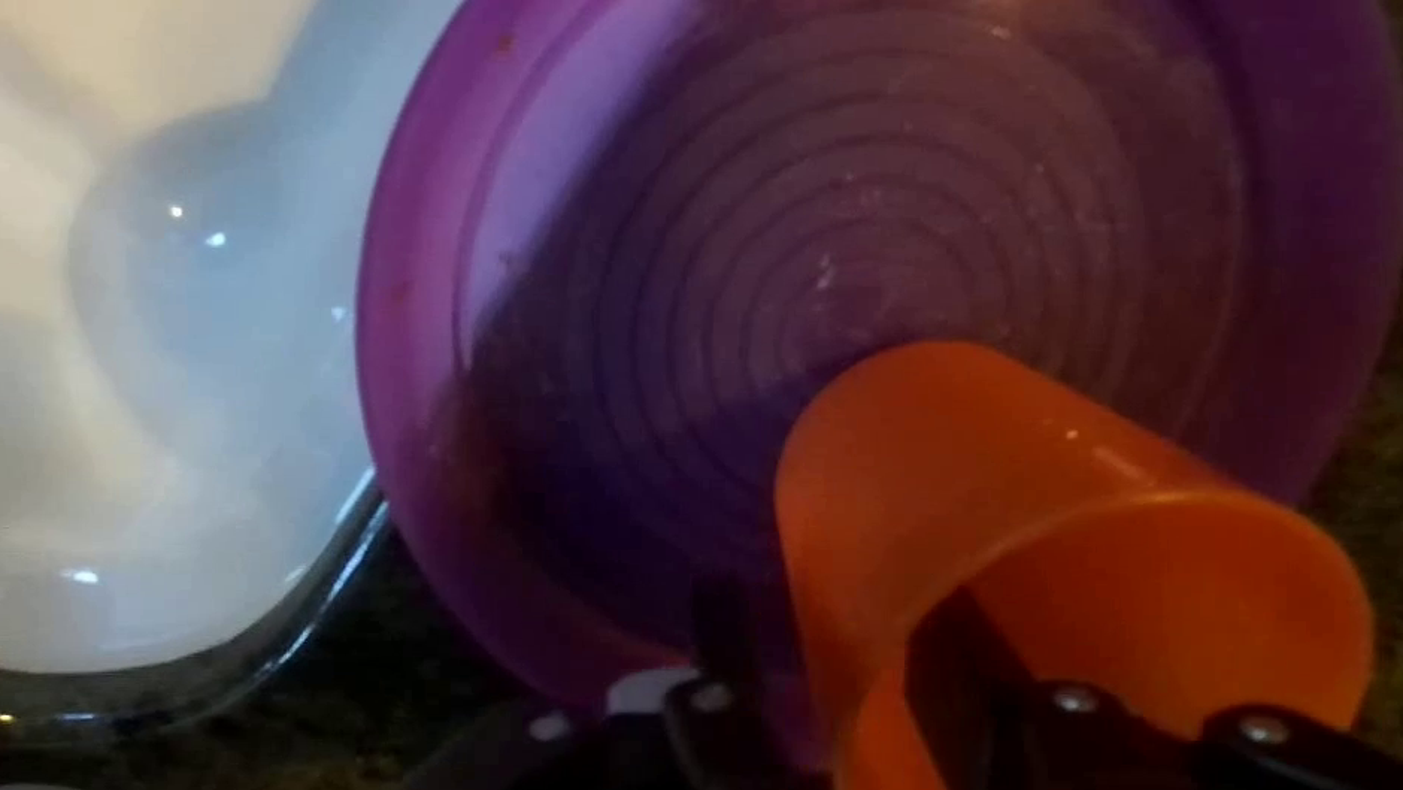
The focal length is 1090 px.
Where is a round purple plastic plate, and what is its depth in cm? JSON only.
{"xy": [720, 191], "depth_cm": 19.3}
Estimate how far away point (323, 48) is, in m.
0.20
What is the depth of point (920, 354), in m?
0.20
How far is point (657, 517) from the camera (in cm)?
22.3
